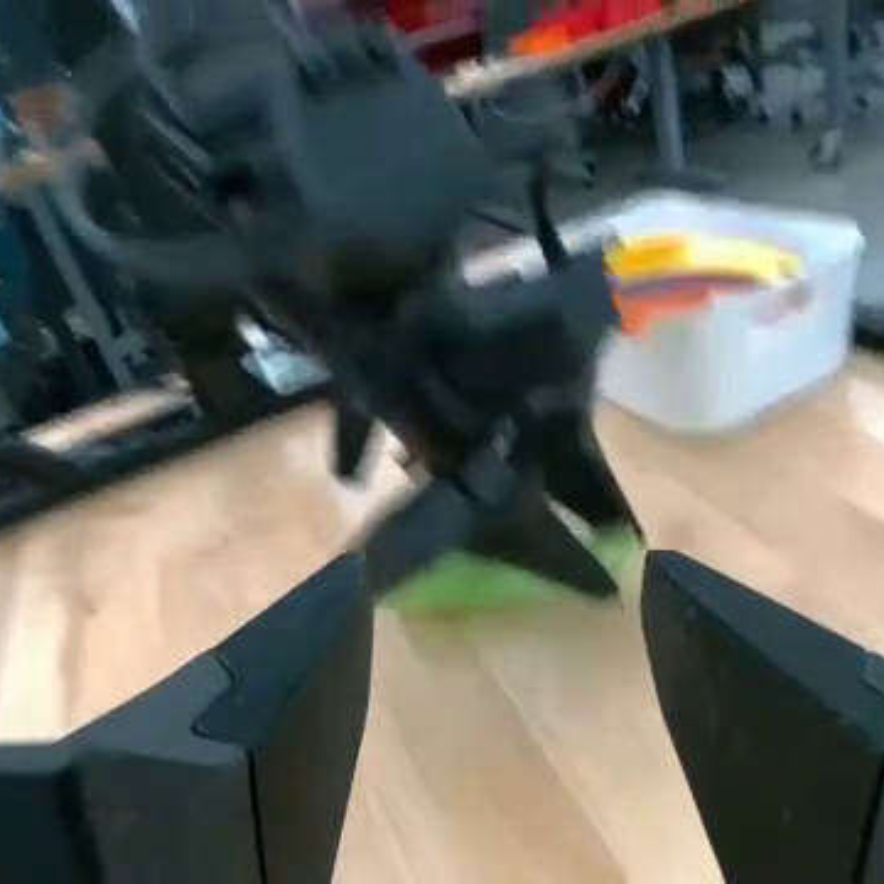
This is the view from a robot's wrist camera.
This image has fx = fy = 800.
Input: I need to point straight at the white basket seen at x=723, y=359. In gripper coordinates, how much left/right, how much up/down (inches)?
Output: right: 5.6, down: 1.9
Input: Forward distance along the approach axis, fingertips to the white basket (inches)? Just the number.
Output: 12.2
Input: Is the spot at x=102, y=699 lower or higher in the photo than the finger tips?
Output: lower
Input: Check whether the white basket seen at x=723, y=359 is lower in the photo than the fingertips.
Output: no
